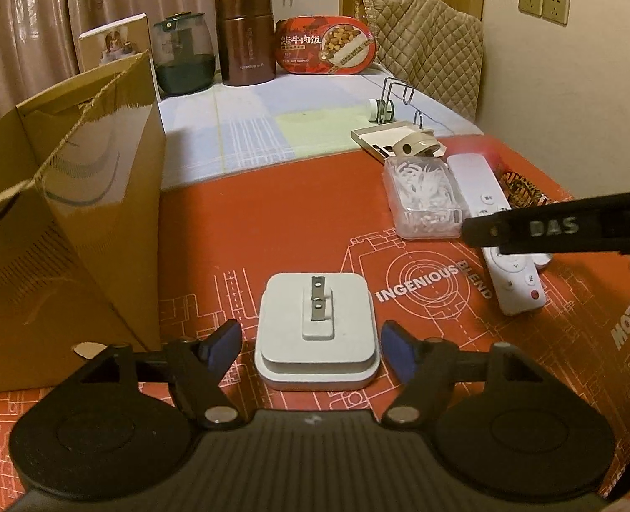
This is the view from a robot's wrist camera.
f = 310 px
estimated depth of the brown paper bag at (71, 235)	3in.
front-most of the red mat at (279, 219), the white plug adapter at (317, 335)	The white plug adapter.
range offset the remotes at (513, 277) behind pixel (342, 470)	5in.
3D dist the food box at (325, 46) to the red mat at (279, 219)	19in.
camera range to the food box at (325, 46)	21in.
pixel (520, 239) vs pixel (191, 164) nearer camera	Pixel (520, 239).
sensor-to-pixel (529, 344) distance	6in.
